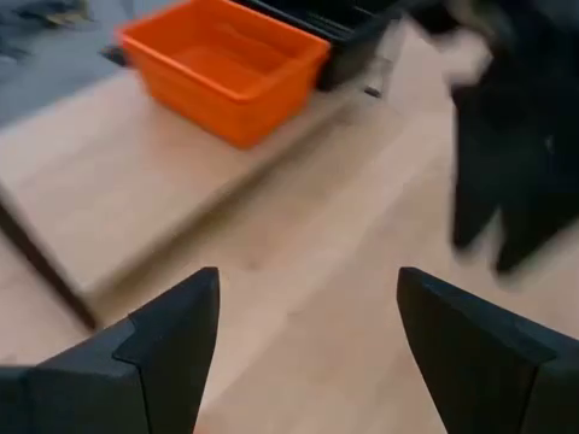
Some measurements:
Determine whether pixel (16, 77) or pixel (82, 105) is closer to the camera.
Pixel (82, 105).
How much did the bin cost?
I can't tell its price from a photo.
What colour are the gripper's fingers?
The gripper's fingers are black.
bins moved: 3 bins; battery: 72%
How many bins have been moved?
3 bins
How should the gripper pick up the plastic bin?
Grip it gently by the rim and keep it level while lifting.
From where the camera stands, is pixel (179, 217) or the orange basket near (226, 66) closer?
Pixel (179, 217).
